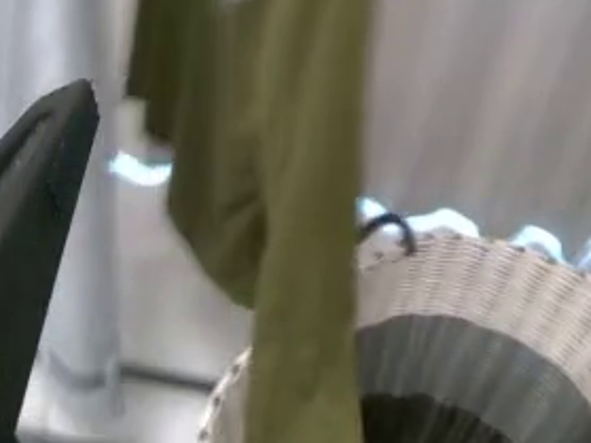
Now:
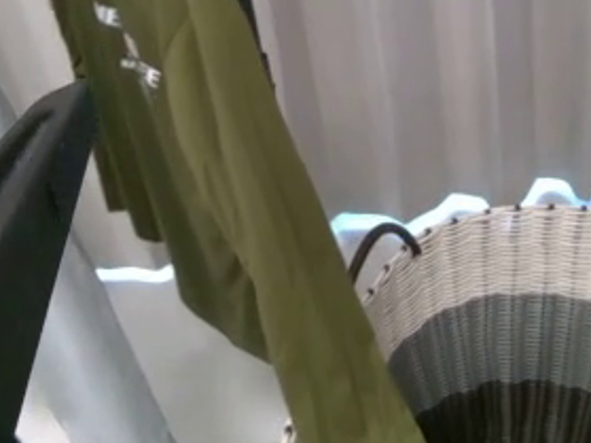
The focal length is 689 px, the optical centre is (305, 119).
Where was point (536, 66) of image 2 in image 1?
[579, 121]
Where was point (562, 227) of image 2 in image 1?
[553, 283]
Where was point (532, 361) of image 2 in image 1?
[471, 392]
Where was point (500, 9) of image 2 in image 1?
[570, 54]
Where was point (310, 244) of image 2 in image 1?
[335, 208]
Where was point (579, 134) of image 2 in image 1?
[590, 200]
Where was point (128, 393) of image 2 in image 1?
[99, 274]
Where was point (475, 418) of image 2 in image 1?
[395, 422]
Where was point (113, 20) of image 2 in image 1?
out of view
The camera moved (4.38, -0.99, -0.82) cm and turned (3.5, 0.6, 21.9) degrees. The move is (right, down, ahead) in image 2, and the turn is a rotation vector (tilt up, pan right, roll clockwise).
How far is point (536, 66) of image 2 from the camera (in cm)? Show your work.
Match in image 1: (579, 121)
Lens distortion: small
With the camera's turn undone = (579, 121) rotated by (-3.5, -0.6, -21.9) degrees = (559, 62)
Disparity in x = 559 − 536 = 23 px
Pixels from centre = 559 − 305 = 254 px
Depth = (focal length × move right − pixels from centre × move ahead) ÷ disparity = (689 × 4.38 − 254 × (-0.82)) ÷ 23 = (3017.82 − (-208.28)) ÷ 23 = 3226.1 ÷ 23 = 140.3 cm
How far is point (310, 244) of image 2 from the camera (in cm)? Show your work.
Match in image 1: (335, 208)
Lens distortion: small
With the camera's turn undone = (335, 208) rotated by (-3.5, -0.6, -21.9) degrees = (367, 234)
Disparity in x = 367 − 310 = 57 px
Pixels from centre = 367 − 305 = 62 px
Depth = (focal length × move right − pixels from centre × move ahead) ÷ disparity = (689 × 4.38 − 62 × (-0.82)) ÷ 57 = (3017.82 − (-50.84)) ÷ 57 = 3068.66 ÷ 57 = 53.8 cm
